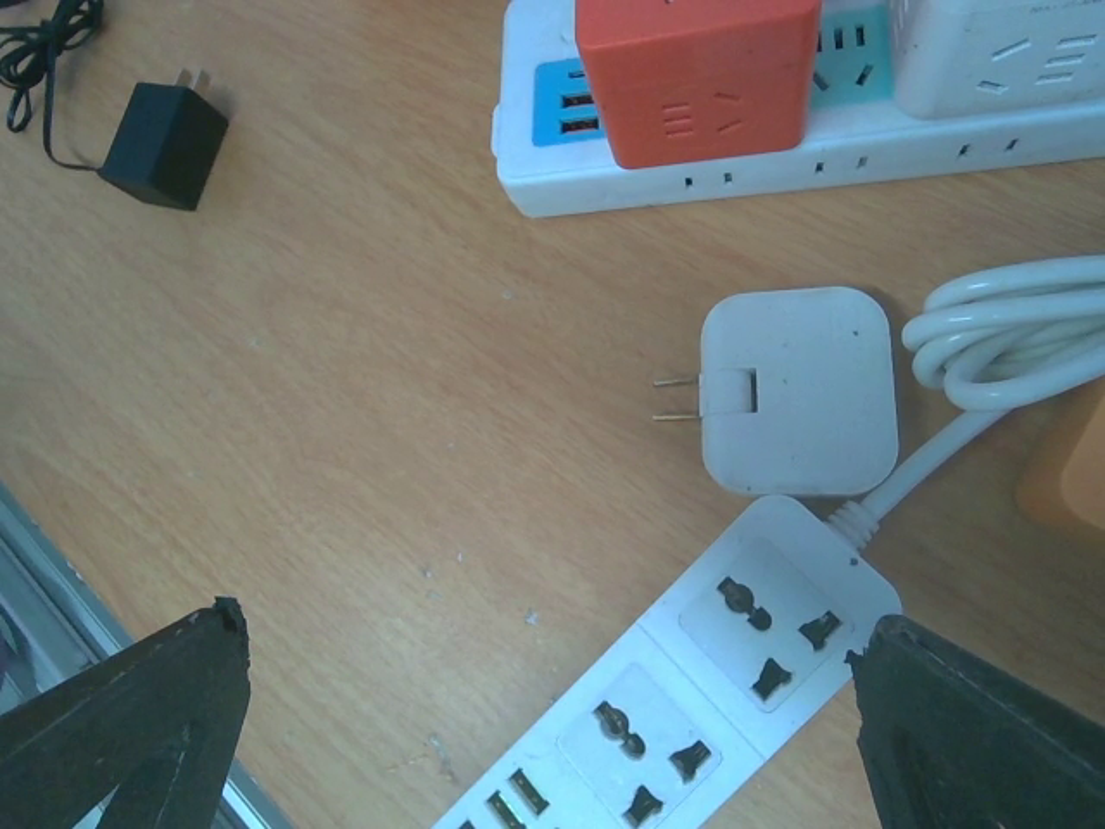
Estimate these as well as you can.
### Estimate the white plug located at 796,380's real width, not how big it looks in the image. Answer in inches.
2.2in

### Guess how far the white plug located at 796,380 is from the lens. Answer in inches.
8.2in

